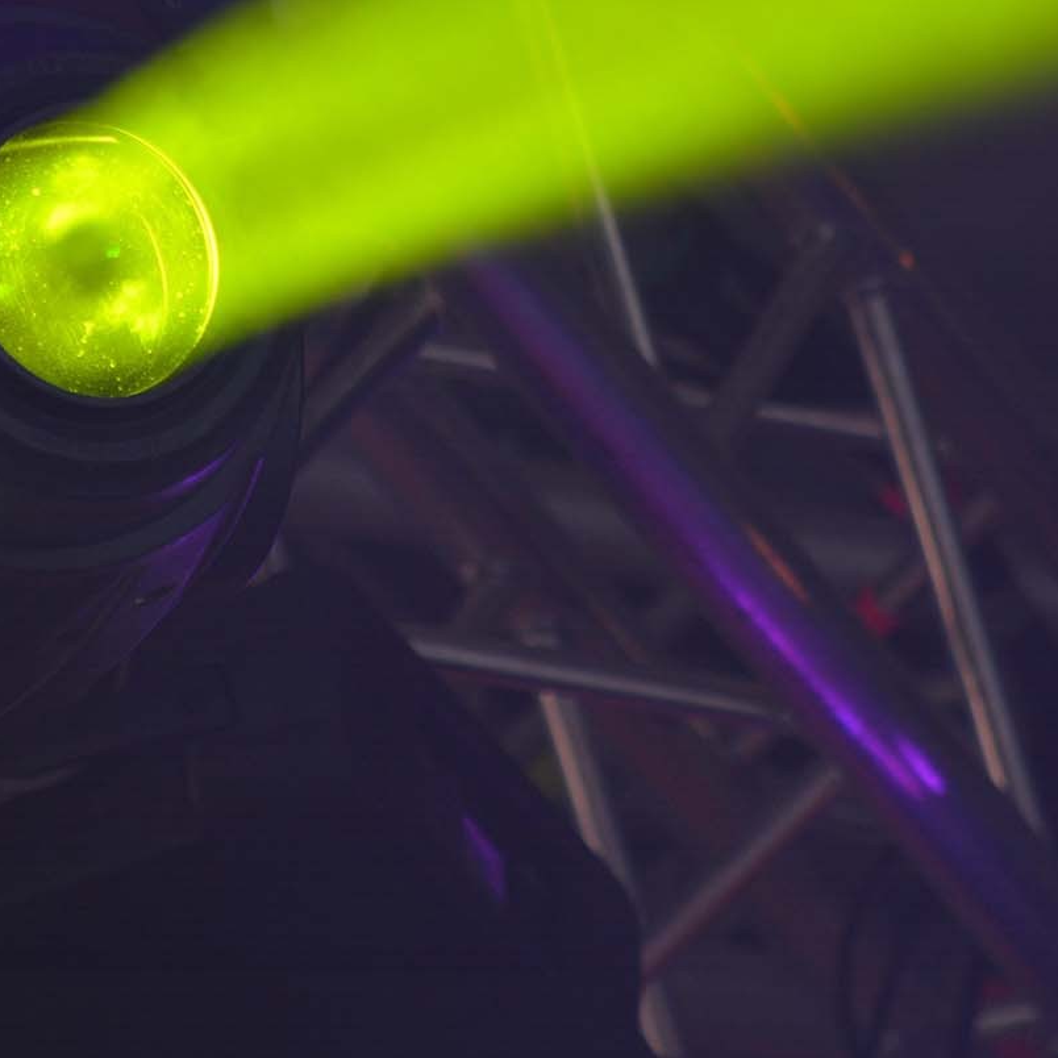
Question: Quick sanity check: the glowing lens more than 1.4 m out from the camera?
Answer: Nope

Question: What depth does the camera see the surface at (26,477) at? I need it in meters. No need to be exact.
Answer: 0.89

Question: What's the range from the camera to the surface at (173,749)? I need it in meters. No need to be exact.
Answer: 1.13

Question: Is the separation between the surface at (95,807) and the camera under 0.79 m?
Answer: Nope

